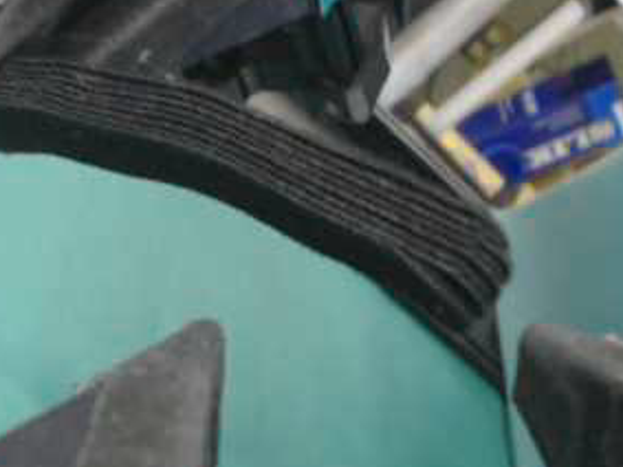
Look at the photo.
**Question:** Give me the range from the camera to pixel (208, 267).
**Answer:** 66 centimeters

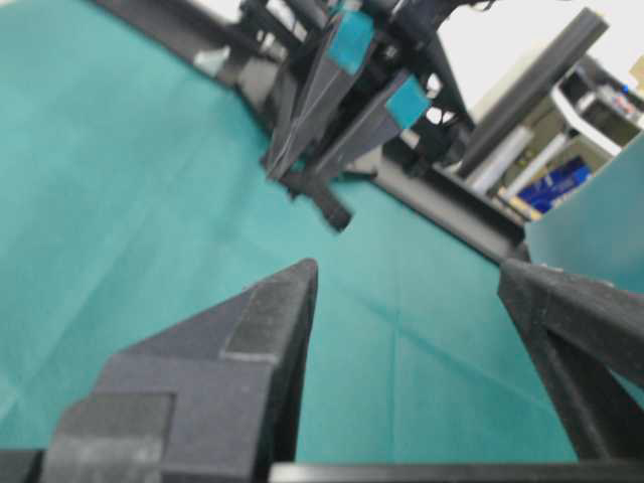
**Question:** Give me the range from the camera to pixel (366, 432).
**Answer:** 51 centimeters

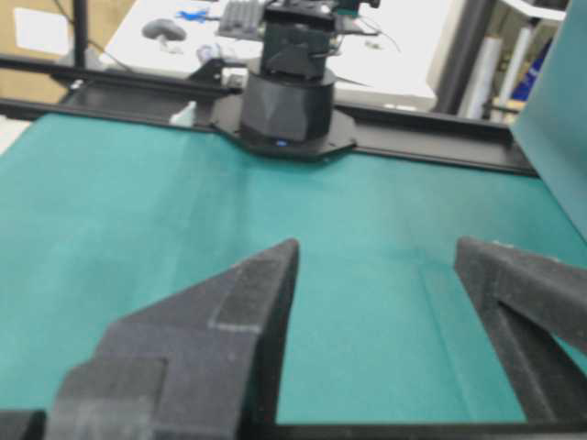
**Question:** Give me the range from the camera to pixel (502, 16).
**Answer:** 278 centimeters

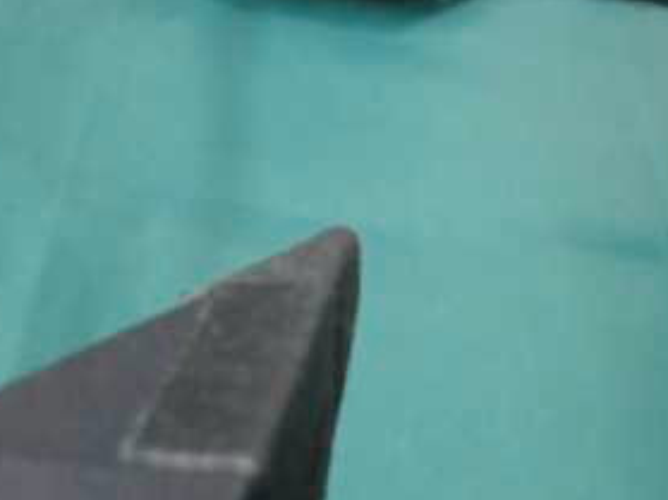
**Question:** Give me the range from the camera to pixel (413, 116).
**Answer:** 70 centimeters

